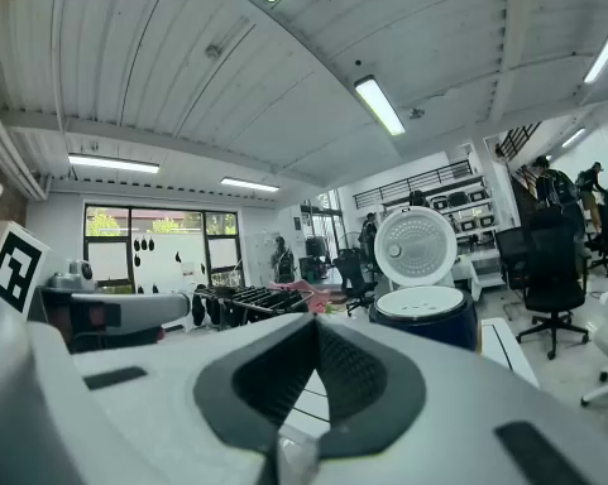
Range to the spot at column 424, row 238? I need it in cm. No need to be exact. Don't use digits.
fifty-six centimetres
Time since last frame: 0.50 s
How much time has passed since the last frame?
It has been 0.50 s since the last frame.
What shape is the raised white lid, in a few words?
Round, like a disc
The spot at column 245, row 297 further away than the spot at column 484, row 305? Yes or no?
no
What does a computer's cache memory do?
It keeps frequently used data close at hand so the processor can get it faster.
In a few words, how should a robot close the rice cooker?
Push the lid down gently
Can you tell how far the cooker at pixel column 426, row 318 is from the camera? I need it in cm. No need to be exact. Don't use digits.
thirty-five centimetres
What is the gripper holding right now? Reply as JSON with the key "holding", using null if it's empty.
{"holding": null}
